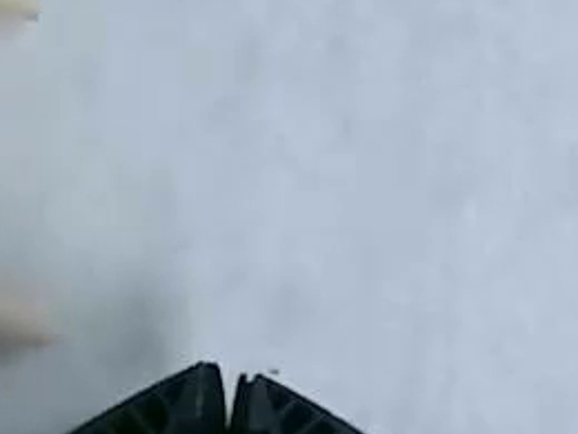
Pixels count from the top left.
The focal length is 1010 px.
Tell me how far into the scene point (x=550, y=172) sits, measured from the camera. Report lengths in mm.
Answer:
168 mm
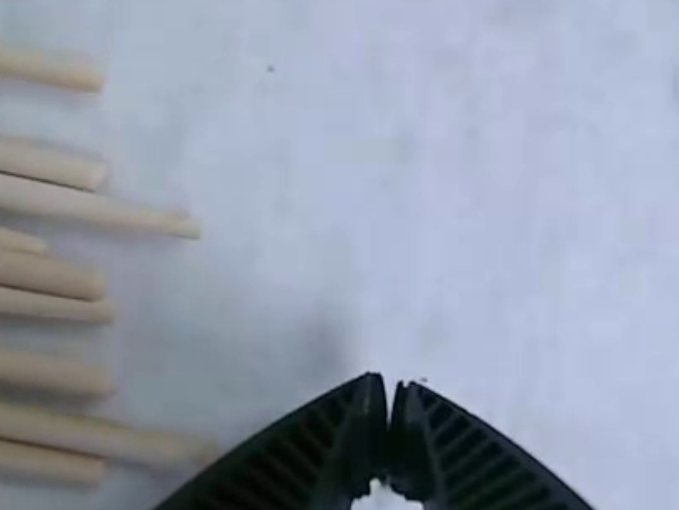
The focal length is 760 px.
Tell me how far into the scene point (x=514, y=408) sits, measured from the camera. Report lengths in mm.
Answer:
151 mm
